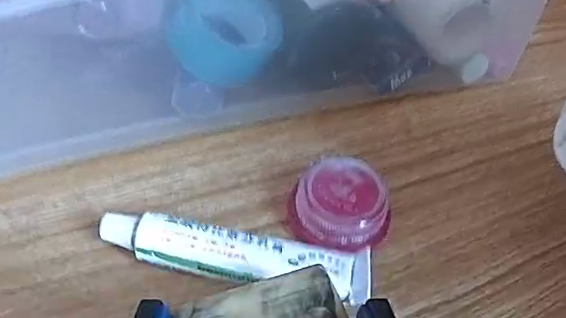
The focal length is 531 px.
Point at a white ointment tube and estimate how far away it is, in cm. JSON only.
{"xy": [231, 246], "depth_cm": 15.0}
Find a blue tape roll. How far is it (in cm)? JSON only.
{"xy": [224, 36], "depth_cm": 16.4}
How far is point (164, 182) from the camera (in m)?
0.19
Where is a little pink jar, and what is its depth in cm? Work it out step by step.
Location: (338, 199)
Opposite edges: (290, 190), (389, 215)
Size in pixels = sqrt((389 - 290)**2 + (215 - 190)**2) = 102 px
Physical size ~ 3.3 cm
Depth = focal length * physical size / size in pixels = 531 * 3.3 / 102 = 17.2 cm
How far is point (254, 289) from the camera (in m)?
0.12
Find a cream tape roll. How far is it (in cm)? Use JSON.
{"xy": [449, 12], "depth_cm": 18.4}
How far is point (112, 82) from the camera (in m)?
0.17
